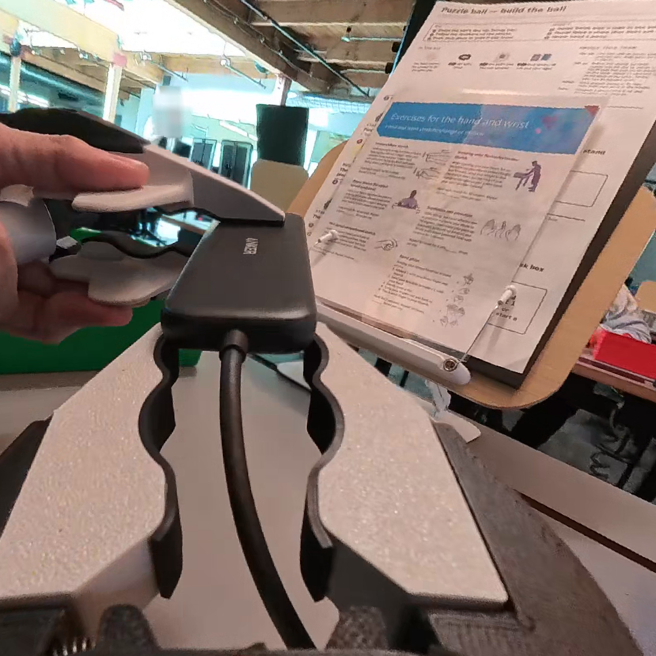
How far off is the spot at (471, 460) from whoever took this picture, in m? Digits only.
0.088
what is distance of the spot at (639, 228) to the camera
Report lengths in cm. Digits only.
45.2
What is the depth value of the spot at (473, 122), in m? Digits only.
0.551
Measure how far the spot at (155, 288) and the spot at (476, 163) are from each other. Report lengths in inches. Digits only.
17.1
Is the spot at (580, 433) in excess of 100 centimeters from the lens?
yes
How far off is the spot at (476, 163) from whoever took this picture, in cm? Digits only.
52.7
